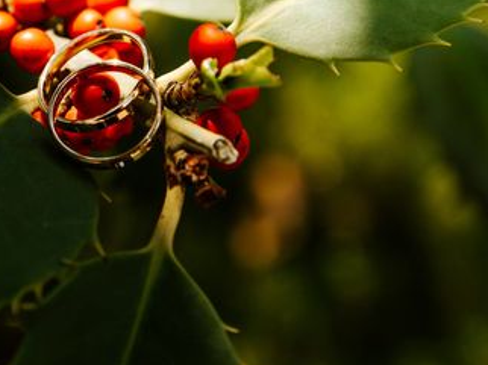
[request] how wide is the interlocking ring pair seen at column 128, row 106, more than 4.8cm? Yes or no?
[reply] No
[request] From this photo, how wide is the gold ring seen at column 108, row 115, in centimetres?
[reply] Approximately 2.0cm
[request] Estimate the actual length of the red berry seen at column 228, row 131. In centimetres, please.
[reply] Approximately 1.1cm
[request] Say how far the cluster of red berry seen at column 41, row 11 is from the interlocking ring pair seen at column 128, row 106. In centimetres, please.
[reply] Approximately 3.3cm
